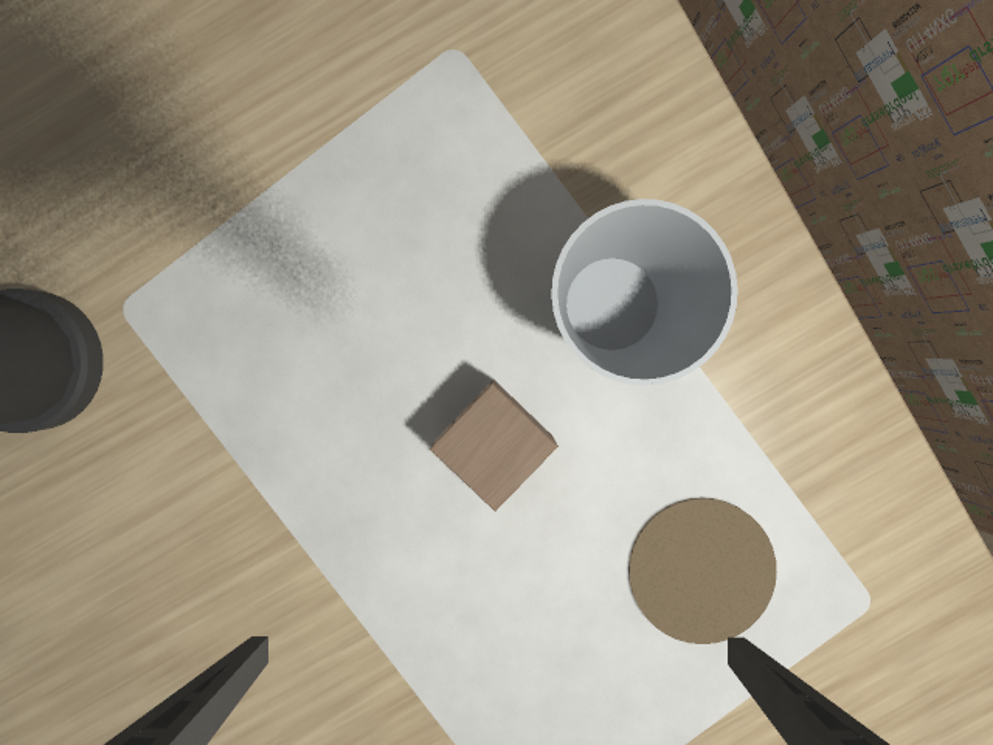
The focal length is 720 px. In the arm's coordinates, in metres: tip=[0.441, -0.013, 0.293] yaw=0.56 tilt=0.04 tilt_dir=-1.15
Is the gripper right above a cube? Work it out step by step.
Cube: at (494, 444)
Spot straight below the gripper: (500, 450)
Gap right in the image ≈ -0.004 m
Gap up in the image ≈ 0.003 m
Image right, in the arm's axes = (cos(yaw), sin(yaw)) = (cos(0.56), sin(0.56)) = (0.847, 0.531)
Image up, in the arm's axes = (-sin(yaw), cos(yaw)) = (-0.531, 0.847)
Move = gap right × image right + gap up × image up = -0.004 × (0.847, 0.531) + 0.003 × (-0.531, 0.847) = (-0.005, 0.000) m
Goal = tip + move = (0.441, -0.013) + (-0.005, 0.000) = (0.436, -0.013) m
Length of the move = √((-0.005)² + 0.000²) = 0.005 m
Lined up (within 0.02 m)? 0.005 < 0.02, so yes
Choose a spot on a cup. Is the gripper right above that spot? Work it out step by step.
Cup: at (644, 292)
Spot straight below the gripper: (500, 450)
Gap right in the image ≈ 0.090 m
Gap up in the image ≈ 0.093 m
Image right, in the arm's axes = (cos(yaw), sin(yaw)) = (cos(0.56), sin(0.56)) = (0.847, 0.531)
Image up, in the arm's axes = (-sin(yaw), cos(yaw)) = (-0.531, 0.847)
Move = gap right × image right + gap up × image up = 0.090 × (0.847, 0.531) + 0.093 × (-0.531, 0.847) = (0.027, 0.127) m
Goal = tip + move = (0.441, -0.013) + (0.027, 0.127) = (0.468, 0.114) m
Length of the move = √(0.027² + 0.127²) = 0.130 m
Lined up (within 0.02 m)? 0.130 ≥ 0.02, so no
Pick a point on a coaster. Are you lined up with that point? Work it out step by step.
Coaster: at (702, 570)
Spot straight below the gripper: (500, 450)
Gap right in the image ≈ 0.129 m
Gap up in the image ≈ -0.084 m
Image right, in the arm's axes = (cos(yaw), sin(yaw)) = (cos(0.56), sin(0.56)) = (0.847, 0.531)
Image up, in the arm's axes = (-sin(yaw), cos(yaw)) = (-0.531, 0.847)
Move = gap right × image right + gap up × image up = 0.129 × (0.847, 0.531) + (-0.084) × (-0.531, 0.847) = (0.154, -0.003) m
Goal = tip + move = (0.441, -0.013) + (0.154, -0.003) = (0.595, -0.016) m
Length of the move = √(0.154² + (-0.003)²) = 0.154 m
Lined up (within 0.02 m)? 0.154 ≥ 0.02, so no
